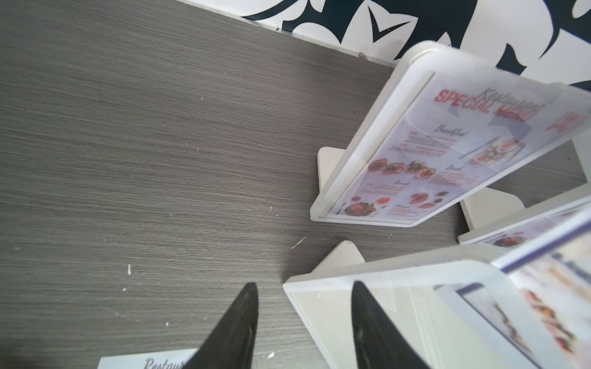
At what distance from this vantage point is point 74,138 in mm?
241

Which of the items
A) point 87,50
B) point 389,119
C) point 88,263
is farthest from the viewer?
point 87,50

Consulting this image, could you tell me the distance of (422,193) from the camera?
23.3 cm

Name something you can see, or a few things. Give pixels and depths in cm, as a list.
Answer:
- pink SPECIAL MENU sheet [447,153]: 17.7 cm

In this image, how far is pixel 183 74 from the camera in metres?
0.301

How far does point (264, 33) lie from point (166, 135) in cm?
23.8

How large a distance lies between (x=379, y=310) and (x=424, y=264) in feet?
0.138

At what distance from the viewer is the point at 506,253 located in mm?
82

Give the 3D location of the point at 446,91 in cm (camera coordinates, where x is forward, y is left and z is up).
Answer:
(12.7, -8.9, 4.9)

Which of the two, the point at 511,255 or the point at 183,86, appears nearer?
the point at 511,255

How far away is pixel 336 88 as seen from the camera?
368mm

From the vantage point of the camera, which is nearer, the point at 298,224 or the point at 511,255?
the point at 511,255

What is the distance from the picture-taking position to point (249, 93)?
319 millimetres

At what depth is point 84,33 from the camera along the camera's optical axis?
28.2 cm

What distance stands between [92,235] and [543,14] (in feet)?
2.416

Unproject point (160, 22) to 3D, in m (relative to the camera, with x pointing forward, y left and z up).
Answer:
(0.318, 0.217, 0.223)

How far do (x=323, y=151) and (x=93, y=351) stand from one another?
1.046 ft

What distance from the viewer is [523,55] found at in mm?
431
